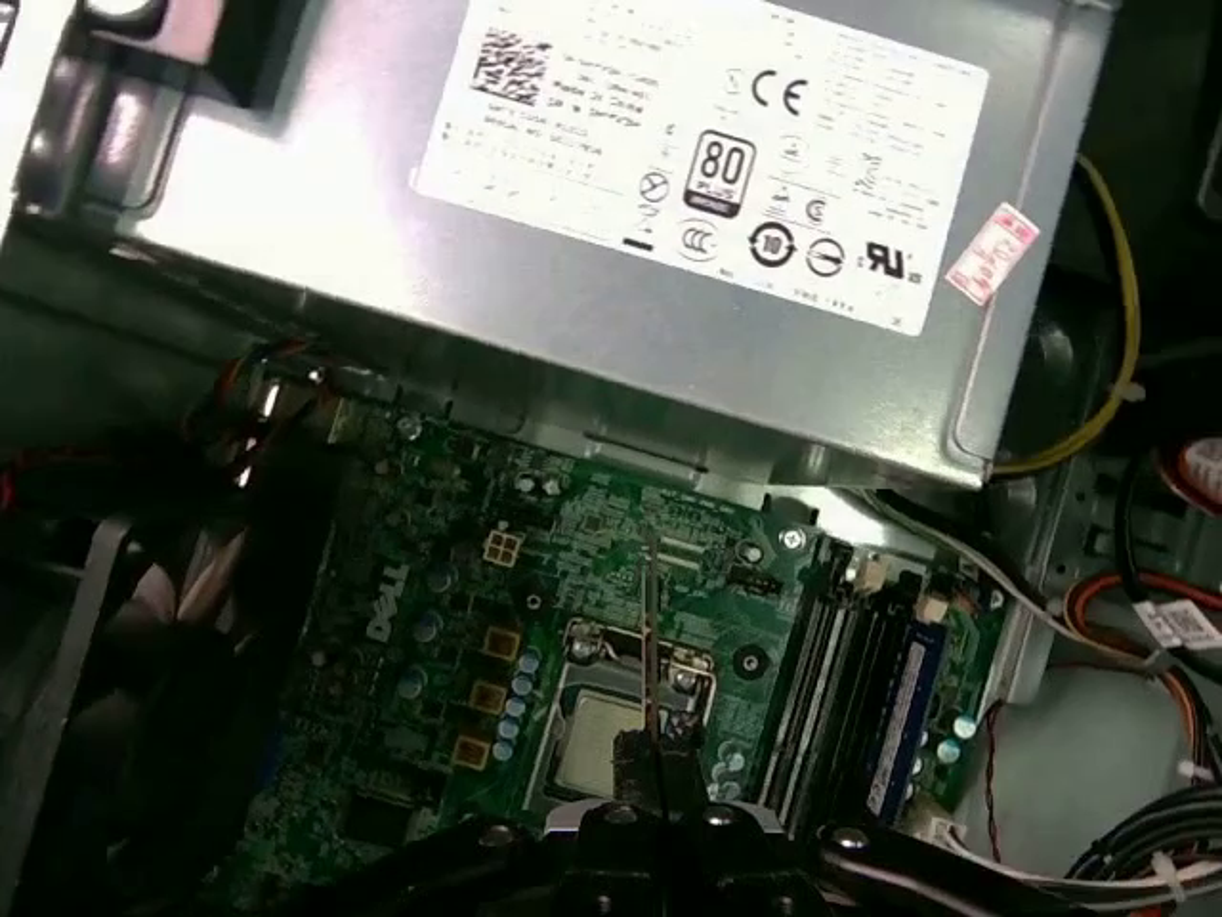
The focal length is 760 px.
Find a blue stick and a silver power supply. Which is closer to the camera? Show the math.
Blue stick: pixel (909, 698), depth ≈ 23.0 cm
Silver power supply: pixel (726, 211), depth ≈ 11.2 cm
Comparison: 11.2 < 23.0
Answer: silver power supply
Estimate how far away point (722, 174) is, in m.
0.112
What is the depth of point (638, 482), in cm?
25.2
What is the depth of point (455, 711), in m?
0.248
